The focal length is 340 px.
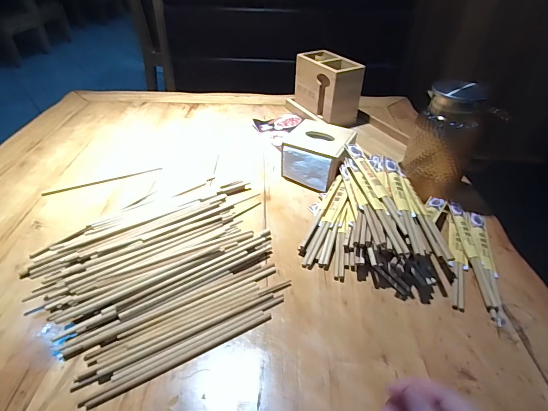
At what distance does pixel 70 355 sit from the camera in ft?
1.37

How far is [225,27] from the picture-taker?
1.77 m

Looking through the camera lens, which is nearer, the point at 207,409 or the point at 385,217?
the point at 207,409

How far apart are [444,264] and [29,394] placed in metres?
0.60

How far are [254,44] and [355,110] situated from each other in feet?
3.80

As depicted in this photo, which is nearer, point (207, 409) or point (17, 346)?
point (207, 409)

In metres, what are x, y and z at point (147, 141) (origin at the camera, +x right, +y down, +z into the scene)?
(-0.319, -0.161, 0.861)

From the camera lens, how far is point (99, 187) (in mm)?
717

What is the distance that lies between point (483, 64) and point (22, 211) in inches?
65.14

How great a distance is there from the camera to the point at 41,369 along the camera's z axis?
415 millimetres

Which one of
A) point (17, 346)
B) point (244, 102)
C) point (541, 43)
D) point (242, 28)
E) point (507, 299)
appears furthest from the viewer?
point (242, 28)

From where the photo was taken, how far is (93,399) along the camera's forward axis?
0.39 m

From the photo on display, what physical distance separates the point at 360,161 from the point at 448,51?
3.958 ft

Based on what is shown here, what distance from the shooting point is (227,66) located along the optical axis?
1913 millimetres

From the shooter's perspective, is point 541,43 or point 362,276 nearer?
point 362,276

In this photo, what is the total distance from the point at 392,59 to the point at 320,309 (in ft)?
5.34

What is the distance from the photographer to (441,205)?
0.64 meters

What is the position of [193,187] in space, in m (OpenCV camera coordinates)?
(-0.170, -0.038, 0.720)

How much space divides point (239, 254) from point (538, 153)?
56.44 inches

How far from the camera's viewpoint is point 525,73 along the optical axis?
4.339 ft

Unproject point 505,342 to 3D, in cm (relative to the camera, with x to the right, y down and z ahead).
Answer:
(30.6, 18.1, 46.2)

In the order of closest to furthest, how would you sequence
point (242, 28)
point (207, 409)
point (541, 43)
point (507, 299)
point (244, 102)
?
point (207, 409) → point (507, 299) → point (244, 102) → point (541, 43) → point (242, 28)

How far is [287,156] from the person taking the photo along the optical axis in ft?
2.34
